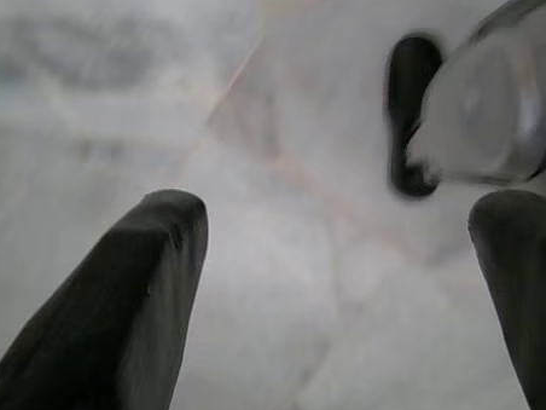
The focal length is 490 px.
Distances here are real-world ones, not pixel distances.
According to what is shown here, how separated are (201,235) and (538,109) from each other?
159mm

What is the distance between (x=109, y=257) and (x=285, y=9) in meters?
0.535

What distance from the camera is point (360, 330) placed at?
62.9 cm

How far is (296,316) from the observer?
0.625m

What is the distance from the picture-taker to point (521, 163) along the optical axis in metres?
0.211

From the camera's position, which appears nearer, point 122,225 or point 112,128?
point 122,225

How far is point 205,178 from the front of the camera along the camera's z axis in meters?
0.589

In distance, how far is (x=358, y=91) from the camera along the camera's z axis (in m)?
0.558

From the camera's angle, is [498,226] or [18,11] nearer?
[498,226]

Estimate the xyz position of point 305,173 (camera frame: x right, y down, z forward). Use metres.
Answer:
(0.038, -0.037, 0.579)

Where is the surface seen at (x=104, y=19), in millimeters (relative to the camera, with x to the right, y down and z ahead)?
(-194, -213, 575)

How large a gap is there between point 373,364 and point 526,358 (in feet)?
1.956

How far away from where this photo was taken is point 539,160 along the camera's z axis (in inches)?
7.92

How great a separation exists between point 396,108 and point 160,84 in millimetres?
272

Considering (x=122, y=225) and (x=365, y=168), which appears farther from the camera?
(x=365, y=168)

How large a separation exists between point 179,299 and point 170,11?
54.9cm

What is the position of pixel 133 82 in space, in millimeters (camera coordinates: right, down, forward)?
(-160, -141, 578)

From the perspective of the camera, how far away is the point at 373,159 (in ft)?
1.884

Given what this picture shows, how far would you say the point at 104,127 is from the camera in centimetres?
58.9

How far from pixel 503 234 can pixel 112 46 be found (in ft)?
1.887

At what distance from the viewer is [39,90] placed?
1.909ft
